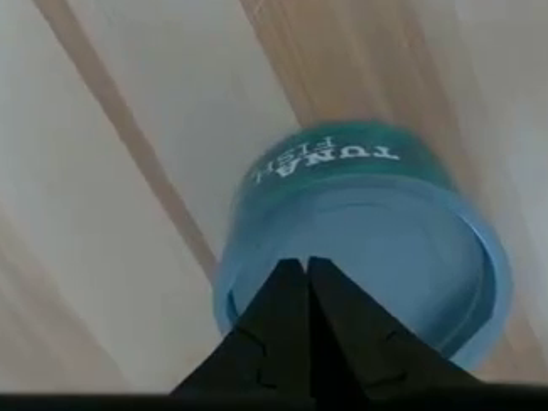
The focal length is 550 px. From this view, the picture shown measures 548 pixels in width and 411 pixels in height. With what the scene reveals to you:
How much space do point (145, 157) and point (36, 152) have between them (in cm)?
3.0

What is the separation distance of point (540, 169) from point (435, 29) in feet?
0.149

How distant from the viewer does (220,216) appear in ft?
0.481

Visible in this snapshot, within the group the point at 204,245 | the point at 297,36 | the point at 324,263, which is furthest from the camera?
the point at 204,245

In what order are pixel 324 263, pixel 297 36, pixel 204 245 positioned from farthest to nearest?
pixel 204 245 → pixel 297 36 → pixel 324 263

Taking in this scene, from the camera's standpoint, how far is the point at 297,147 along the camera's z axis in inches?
5.09

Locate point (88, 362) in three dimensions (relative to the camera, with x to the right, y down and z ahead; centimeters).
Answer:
(-6.0, 5.1, 17.2)

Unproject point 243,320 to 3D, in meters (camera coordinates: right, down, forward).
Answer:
(-0.004, 0.016, 0.075)

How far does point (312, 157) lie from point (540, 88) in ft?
0.186

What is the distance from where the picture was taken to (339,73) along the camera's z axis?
0.128m

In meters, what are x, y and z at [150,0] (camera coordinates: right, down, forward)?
(-0.028, -0.047, 0.122)

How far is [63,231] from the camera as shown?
0.150m

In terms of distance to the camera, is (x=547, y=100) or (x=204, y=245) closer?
(x=547, y=100)

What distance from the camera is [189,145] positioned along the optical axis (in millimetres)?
137

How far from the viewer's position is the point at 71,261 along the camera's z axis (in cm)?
15.4

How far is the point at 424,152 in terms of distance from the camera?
5.09 inches

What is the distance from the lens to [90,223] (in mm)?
148

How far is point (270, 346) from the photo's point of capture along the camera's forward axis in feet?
0.223

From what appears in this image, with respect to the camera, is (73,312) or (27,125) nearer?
(27,125)

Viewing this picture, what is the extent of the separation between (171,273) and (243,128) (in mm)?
49

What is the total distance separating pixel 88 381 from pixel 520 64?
15.6cm

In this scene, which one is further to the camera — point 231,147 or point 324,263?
point 231,147

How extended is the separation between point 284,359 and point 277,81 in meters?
0.081
